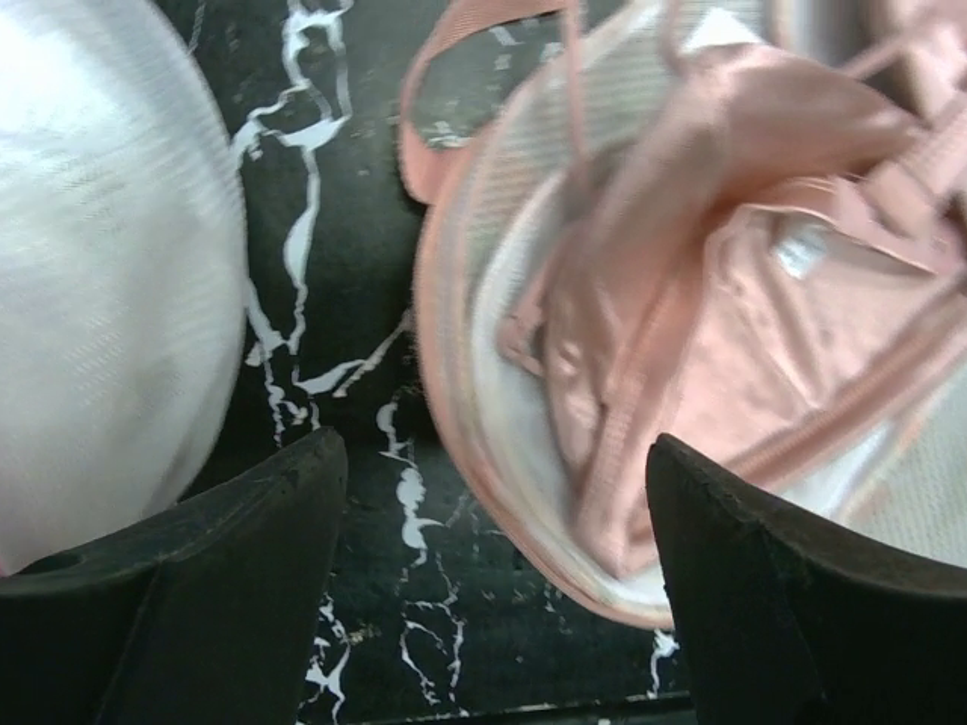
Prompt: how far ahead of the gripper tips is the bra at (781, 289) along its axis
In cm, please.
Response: 6.8 centimeters.

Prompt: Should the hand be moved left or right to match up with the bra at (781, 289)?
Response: Right.

